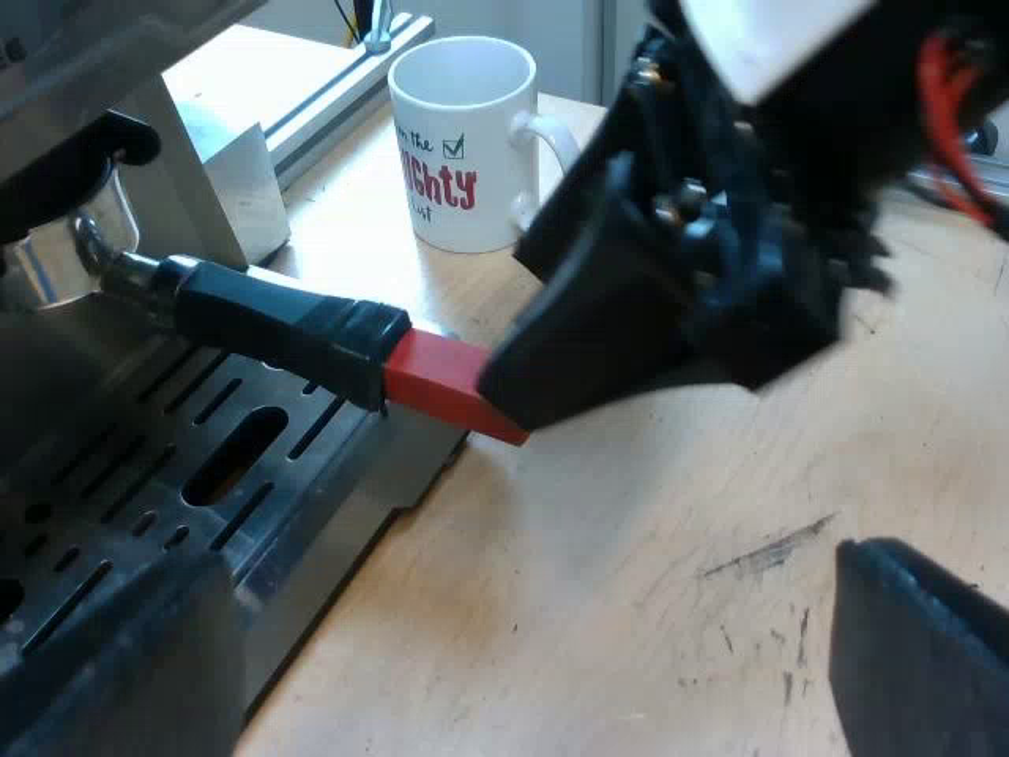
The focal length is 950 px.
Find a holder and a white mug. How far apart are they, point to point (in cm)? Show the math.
Holder: at (237, 303), depth ≈ 29.2 cm
White mug: at (467, 144), depth ≈ 50.8 cm
Offset in the image plane ≈ 12.2 cm
Depth offset = 50.8 - 29.2 = 21.6 cm
Straight-line distance = sqrt(offset in the image plane^2 + depth offset^2) = sqrt(12.2^2 + 21.6^2) = 24.8 cm
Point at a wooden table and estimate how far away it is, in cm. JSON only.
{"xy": [631, 568], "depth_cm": 40.7}
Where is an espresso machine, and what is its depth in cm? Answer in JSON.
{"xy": [172, 488], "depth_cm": 37.4}
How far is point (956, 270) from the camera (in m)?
0.54
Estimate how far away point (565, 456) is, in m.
0.45
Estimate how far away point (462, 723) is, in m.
0.36
